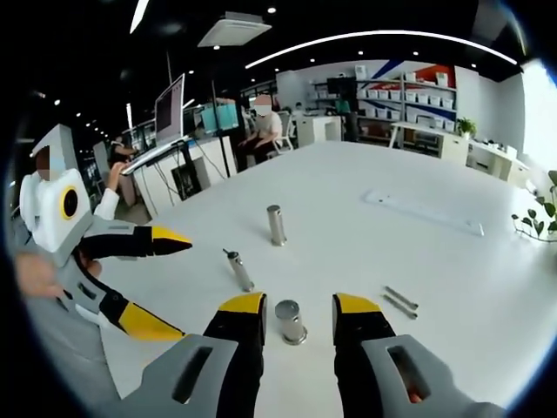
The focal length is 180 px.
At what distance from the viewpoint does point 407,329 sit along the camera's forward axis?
142 mm

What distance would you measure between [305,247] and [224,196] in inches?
12.04

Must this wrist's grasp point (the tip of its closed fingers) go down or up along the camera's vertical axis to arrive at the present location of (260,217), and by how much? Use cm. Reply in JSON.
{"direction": "up", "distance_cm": 5.3}

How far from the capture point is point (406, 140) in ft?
11.84

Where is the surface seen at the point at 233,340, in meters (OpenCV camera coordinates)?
(-0.023, 0.053, 0.060)

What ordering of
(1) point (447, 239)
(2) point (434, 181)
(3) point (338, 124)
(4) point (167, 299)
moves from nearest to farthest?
(4) point (167, 299) < (1) point (447, 239) < (2) point (434, 181) < (3) point (338, 124)

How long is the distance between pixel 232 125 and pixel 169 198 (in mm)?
984

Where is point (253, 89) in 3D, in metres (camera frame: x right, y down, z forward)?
(-1.268, -4.279, 5.281)

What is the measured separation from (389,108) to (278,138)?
363.8 cm

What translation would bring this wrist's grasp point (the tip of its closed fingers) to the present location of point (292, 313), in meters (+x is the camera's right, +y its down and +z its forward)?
(-0.002, 0.015, 0.001)

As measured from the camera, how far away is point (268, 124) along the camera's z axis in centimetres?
239.5

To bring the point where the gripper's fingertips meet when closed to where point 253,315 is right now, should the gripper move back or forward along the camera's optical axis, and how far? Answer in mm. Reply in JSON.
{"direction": "back", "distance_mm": 46}

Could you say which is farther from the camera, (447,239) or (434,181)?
(434,181)

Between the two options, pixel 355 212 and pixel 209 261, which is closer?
pixel 209 261

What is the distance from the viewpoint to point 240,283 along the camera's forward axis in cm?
21.2

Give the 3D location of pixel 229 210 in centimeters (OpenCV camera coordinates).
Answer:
(-14.1, -0.6, 41.3)

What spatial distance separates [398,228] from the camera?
0.954 feet

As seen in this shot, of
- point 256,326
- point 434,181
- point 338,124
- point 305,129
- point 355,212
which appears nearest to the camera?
point 256,326

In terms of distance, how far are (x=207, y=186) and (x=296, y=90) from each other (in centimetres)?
476.2

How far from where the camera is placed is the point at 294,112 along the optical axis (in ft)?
14.54

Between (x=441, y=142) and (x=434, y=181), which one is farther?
(x=441, y=142)

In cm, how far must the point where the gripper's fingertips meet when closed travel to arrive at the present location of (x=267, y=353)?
8.9

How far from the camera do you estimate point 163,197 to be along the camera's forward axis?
1546mm

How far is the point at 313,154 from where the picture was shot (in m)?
0.76

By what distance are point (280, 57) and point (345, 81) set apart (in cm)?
279.9

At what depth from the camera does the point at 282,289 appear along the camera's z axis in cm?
22.0

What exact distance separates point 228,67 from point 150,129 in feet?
11.99
